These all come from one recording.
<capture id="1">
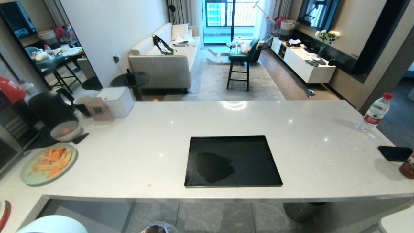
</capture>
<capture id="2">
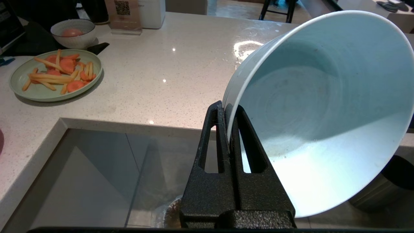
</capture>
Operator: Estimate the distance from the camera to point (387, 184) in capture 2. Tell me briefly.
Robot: Approximately 101.2 cm.
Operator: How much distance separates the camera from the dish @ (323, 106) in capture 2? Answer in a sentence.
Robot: I'd estimate 20.7 cm.
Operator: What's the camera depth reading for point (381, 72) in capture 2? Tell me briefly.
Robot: About 16.0 cm from the camera.
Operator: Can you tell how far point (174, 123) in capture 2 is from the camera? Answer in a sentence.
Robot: It's roughly 45.6 cm from the lens.
